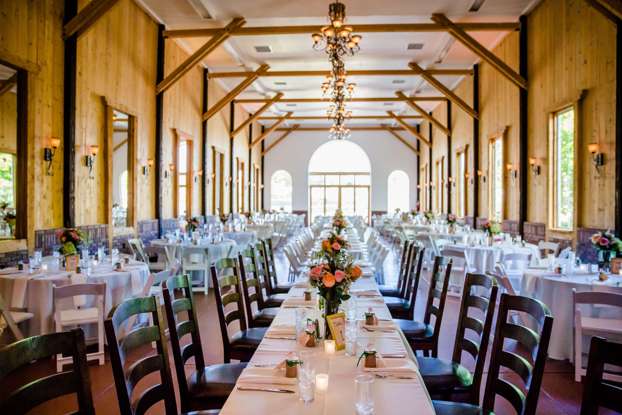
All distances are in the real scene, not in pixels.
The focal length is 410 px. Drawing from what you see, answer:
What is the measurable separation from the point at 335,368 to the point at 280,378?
27 centimetres

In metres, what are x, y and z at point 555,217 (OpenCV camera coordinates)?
(4.90, 0.21, 8.17)

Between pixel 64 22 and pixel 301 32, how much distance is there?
4704mm

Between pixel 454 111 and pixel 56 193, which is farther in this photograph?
pixel 454 111

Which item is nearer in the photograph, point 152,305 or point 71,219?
point 152,305

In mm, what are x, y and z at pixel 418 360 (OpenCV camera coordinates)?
(732, 1036, 2764)

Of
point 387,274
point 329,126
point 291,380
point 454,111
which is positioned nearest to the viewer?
point 291,380

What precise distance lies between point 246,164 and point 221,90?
4.91 m

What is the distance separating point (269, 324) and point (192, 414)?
1.60 m

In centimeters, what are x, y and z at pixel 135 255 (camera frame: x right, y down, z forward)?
(-278, 75, 643)

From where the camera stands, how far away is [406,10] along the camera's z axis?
8367 mm

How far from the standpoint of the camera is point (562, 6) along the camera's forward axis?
756cm

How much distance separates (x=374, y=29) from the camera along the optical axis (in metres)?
9.02

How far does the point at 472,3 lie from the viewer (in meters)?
8.16

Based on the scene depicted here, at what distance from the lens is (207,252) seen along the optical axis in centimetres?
721

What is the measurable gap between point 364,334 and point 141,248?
576cm

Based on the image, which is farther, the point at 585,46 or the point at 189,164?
the point at 189,164

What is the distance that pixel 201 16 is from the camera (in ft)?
29.3

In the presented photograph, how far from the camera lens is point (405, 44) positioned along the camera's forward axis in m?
10.7

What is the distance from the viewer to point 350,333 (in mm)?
2080

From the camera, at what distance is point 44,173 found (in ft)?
19.6

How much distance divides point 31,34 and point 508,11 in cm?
887

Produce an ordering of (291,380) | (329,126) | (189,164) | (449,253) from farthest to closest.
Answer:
1. (329,126)
2. (189,164)
3. (449,253)
4. (291,380)
